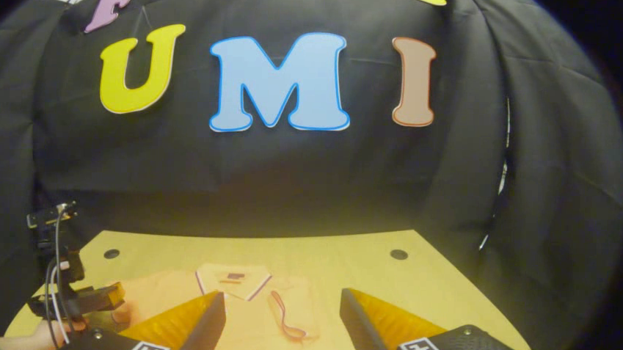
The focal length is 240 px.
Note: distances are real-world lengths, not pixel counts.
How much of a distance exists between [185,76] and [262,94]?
0.705ft

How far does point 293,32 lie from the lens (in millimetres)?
504

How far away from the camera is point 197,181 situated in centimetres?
56.8

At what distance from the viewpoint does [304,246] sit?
0.619 metres

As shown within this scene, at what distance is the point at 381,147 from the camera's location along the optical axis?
0.622 meters

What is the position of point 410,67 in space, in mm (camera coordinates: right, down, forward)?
(287, -347, 552)

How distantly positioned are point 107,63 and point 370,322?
0.867 meters

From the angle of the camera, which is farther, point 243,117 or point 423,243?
point 423,243

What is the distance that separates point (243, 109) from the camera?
536mm

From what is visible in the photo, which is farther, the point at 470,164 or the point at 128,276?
the point at 470,164

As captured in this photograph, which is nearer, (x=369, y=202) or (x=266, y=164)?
(x=266, y=164)

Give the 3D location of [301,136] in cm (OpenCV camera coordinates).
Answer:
(-2.2, -10.8, 57.8)

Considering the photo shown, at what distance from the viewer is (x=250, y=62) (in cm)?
50.6

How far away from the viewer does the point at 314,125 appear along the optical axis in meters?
0.571

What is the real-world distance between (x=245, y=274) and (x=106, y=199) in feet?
1.735

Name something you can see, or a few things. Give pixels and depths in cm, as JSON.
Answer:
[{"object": "collar", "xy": [235, 280], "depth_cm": 44.2}]

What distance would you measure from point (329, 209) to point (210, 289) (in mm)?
397

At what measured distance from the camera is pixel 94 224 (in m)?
0.525
